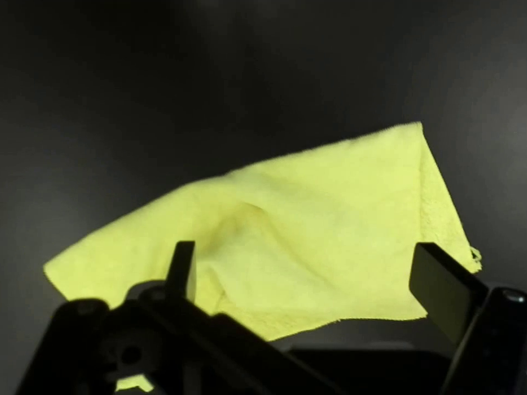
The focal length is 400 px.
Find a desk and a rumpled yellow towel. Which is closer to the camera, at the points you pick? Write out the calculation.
Desk: pixel (40, 136), depth ≈ 38.4 cm
Rumpled yellow towel: pixel (304, 219), depth ≈ 34.2 cm
Comparison: 34.2 < 38.4
Answer: rumpled yellow towel
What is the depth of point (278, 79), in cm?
34.4
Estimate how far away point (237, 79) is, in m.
0.349
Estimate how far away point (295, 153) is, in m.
0.353
